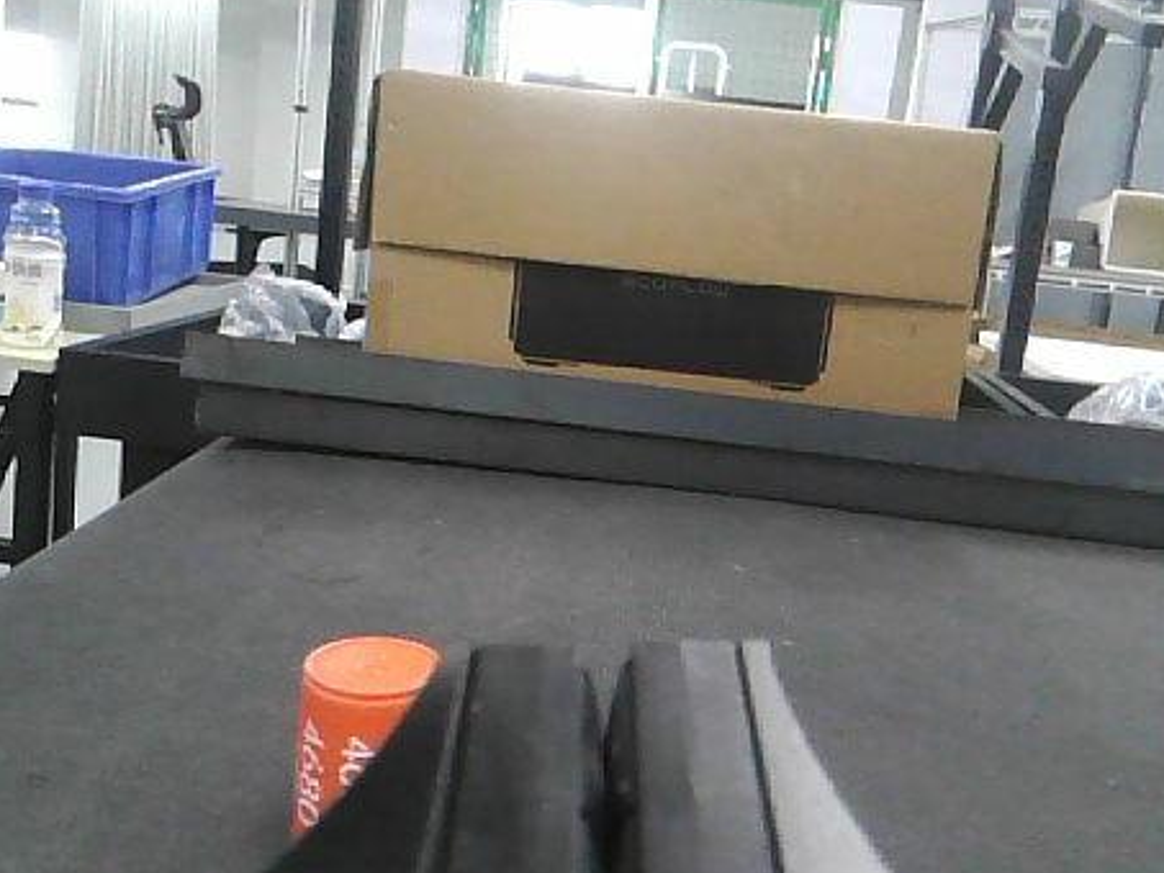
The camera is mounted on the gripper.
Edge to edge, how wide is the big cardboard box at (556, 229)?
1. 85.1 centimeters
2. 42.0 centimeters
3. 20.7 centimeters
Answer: 3. 20.7 centimeters
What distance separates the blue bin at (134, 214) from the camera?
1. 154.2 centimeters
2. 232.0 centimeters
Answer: 1. 154.2 centimeters
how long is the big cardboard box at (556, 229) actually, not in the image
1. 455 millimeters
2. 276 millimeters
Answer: 1. 455 millimeters
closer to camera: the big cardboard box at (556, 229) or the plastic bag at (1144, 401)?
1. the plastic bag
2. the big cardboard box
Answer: 2. the big cardboard box
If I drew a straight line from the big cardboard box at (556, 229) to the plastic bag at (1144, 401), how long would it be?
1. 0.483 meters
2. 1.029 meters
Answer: 2. 1.029 meters
